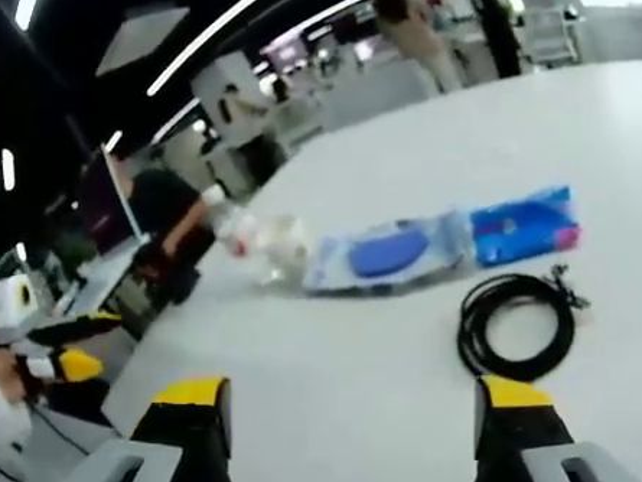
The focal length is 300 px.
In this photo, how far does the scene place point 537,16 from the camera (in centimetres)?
180.2

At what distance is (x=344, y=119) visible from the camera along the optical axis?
3.950 feet

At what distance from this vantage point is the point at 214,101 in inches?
162.66

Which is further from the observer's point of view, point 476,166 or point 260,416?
point 476,166

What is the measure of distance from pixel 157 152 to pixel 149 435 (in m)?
5.269

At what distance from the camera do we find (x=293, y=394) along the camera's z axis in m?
0.295

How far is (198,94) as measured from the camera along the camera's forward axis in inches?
159.83

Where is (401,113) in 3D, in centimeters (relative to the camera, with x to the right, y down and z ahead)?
(27.2, -44.2, 96.2)

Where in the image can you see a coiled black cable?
[517,326]

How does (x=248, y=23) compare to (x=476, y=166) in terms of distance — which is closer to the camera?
(x=476, y=166)

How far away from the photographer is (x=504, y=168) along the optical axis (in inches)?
16.54

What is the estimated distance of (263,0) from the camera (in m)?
3.638

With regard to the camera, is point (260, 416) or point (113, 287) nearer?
point (260, 416)

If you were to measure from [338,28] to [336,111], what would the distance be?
263.8 centimetres

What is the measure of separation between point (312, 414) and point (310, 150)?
98.8cm

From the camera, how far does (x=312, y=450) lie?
0.230 m

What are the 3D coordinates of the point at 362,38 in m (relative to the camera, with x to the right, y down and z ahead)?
(0.434, -2.344, 2.944)

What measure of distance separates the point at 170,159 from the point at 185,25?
2.159m
